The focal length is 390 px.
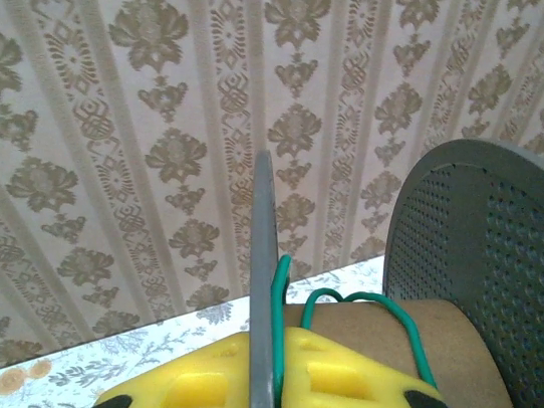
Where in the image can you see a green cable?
(412, 332)

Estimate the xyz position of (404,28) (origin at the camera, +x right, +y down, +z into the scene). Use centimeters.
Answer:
(14.5, -19.1, 42.8)

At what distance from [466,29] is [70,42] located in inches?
16.63

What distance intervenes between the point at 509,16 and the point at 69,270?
24.29 inches

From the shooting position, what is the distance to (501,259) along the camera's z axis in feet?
0.34

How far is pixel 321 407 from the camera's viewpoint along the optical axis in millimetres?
61

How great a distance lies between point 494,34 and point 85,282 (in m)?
0.60

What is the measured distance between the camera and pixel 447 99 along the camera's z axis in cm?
51.9

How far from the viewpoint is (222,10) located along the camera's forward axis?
0.35 meters

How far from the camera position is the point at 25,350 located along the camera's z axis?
0.55 m

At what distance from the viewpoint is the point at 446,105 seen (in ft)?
1.72

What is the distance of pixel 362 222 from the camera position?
24.67 inches

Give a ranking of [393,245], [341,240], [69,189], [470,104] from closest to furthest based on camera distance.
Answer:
[393,245]
[69,189]
[470,104]
[341,240]

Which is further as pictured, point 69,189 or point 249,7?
point 69,189

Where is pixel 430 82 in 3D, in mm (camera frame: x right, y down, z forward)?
(196, -150, 490)

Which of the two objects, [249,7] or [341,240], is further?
[341,240]

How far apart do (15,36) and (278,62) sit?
0.772 feet

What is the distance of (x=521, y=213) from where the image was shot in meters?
0.10
